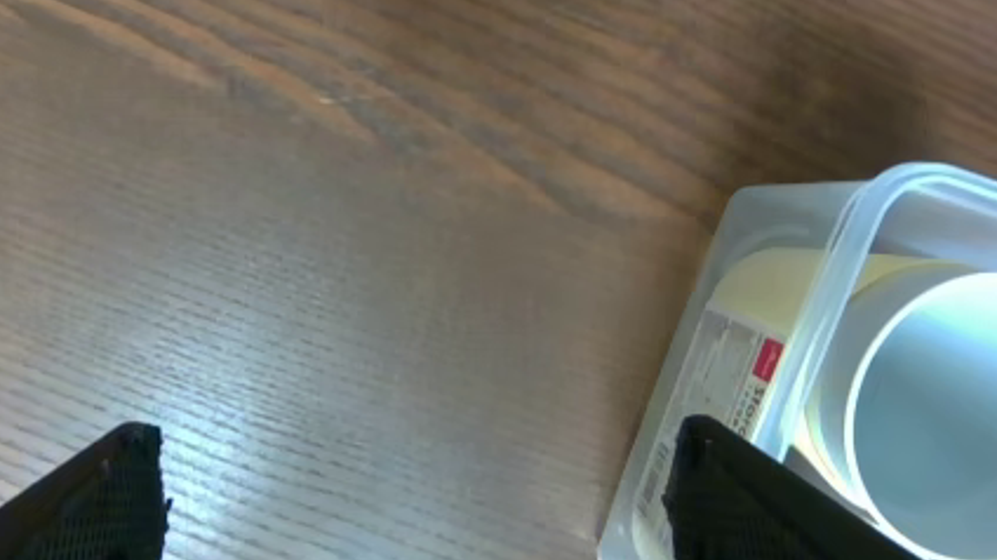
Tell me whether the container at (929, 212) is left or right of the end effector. Right.
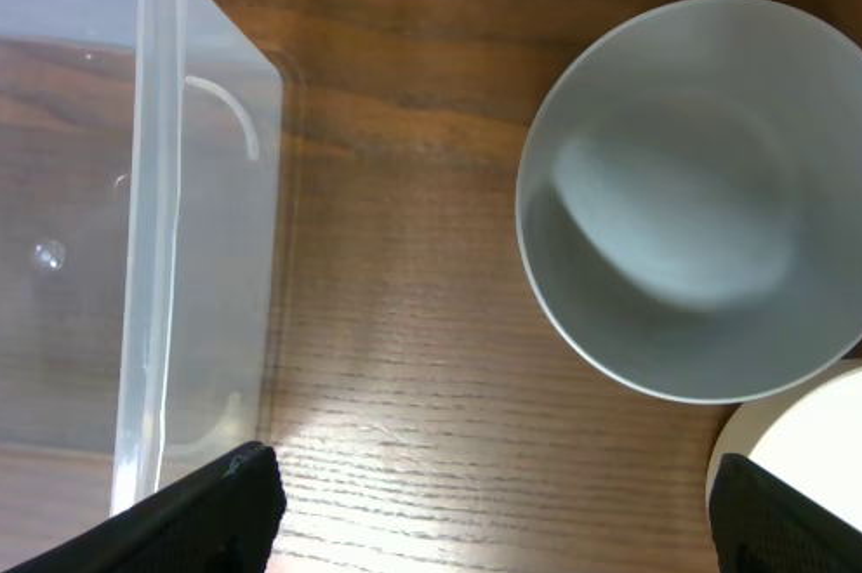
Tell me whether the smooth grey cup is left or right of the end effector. Right.
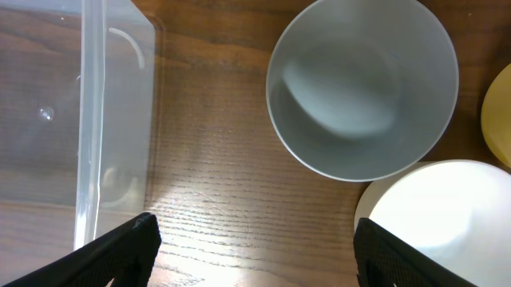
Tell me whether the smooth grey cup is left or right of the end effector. Right.
